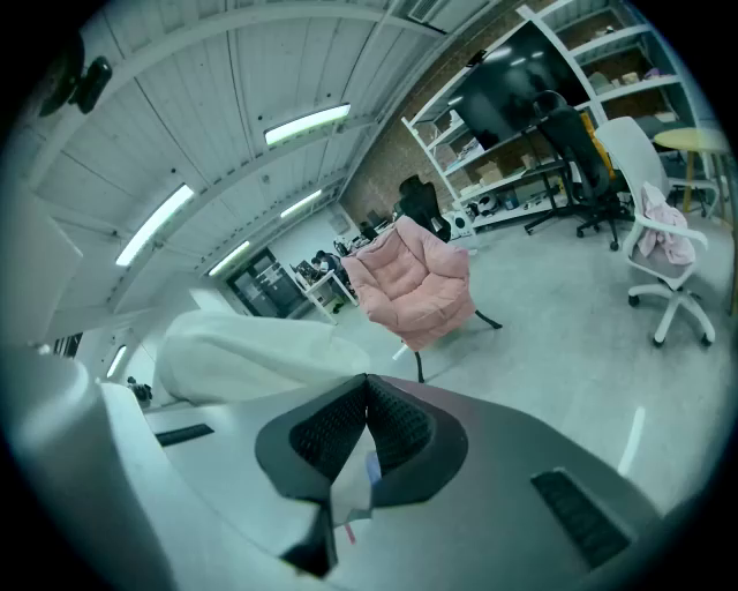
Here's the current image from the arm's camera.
Q1. Compute the depth of the surface at (344, 305) in camera coordinates. Reply in plain English.
A1. The camera is separated from the surface at (344, 305) by 3.57 m.

Q2. Does the camera see the surface at (313, 191) at a greater distance than the surface at (384, 257)? (Y/N)
A2. Y

Q3. For this image, determine the depth of the surface at (322, 199). Reply in plain English.
A3. From where the picture was taken, the surface at (322, 199) is about 4.86 m away.

Q4. Camera-to-surface at (488, 331) range? Reply in plain English.
A4. The surface at (488, 331) appears at a camera distance of 0.99 m.

Q5. For this image, is the camera closer to the surface at (452, 341) or not, when compared with the surface at (239, 291)? (Y/N)
A5. Y

Q6. What is the distance between the surface at (313, 191) and the surface at (452, 341), measured point to point? Reply in plain English.
A6. The estimated distance from the surface at (452, 341) to the surface at (313, 191) is 4.67 m.

